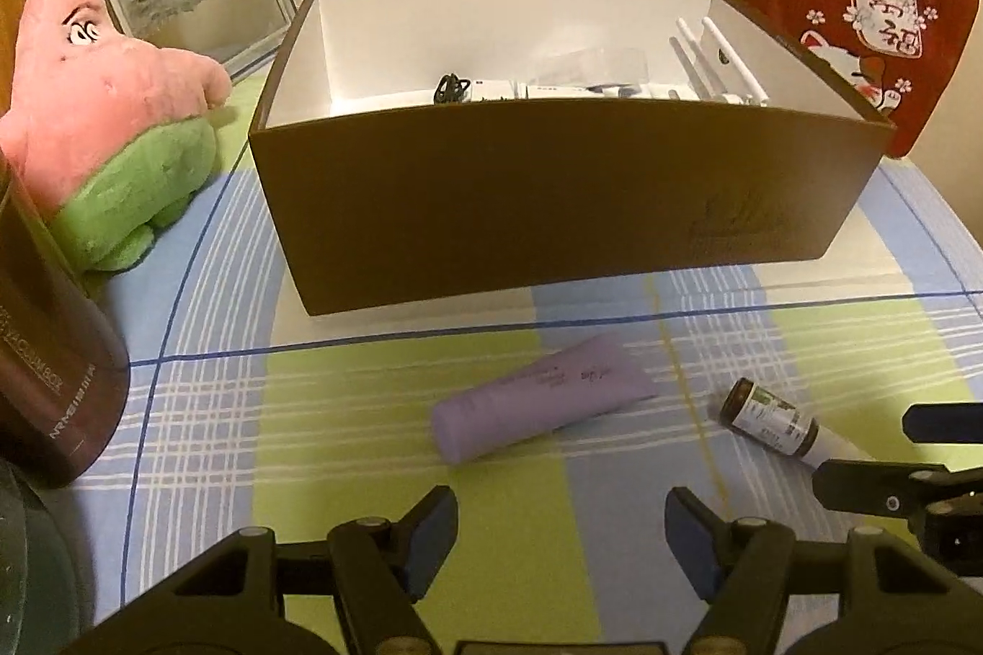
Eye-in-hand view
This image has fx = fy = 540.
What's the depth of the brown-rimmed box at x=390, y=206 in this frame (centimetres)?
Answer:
22.2 centimetres
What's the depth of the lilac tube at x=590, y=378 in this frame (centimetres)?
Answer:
25.1 centimetres
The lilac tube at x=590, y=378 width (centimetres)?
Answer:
3.1 centimetres
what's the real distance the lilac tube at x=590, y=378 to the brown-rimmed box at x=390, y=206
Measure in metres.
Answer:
0.121 metres
